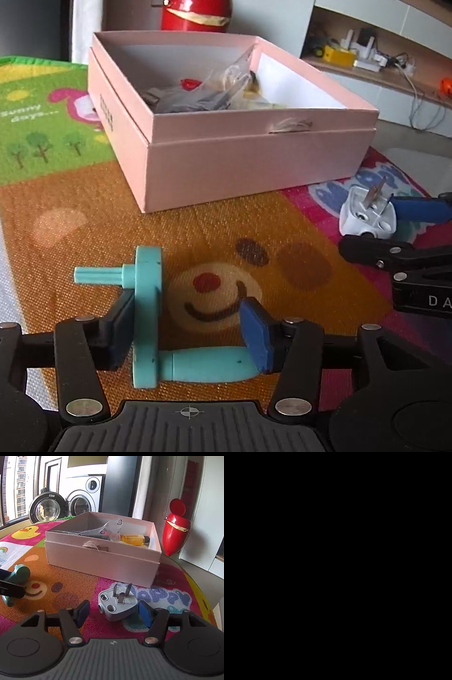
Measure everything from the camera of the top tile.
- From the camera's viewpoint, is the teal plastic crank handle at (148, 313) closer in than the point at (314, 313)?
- yes
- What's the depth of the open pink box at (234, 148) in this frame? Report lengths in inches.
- I'd estimate 8.5 inches.
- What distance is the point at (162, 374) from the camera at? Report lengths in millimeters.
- 137 millimeters.
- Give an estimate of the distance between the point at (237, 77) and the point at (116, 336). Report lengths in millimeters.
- Straight line: 221 millimeters.
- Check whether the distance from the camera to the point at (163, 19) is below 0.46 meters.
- no
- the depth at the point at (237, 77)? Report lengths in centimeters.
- The camera is 25.8 centimeters from the point at (237, 77).
